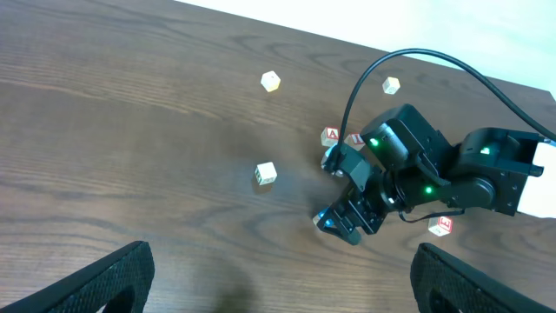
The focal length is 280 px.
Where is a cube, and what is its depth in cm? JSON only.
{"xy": [265, 172], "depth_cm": 51.5}
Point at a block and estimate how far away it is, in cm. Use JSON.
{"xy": [271, 79], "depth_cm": 62.6}
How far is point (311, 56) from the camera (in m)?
0.743
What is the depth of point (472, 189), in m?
0.275
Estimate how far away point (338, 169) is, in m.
0.412
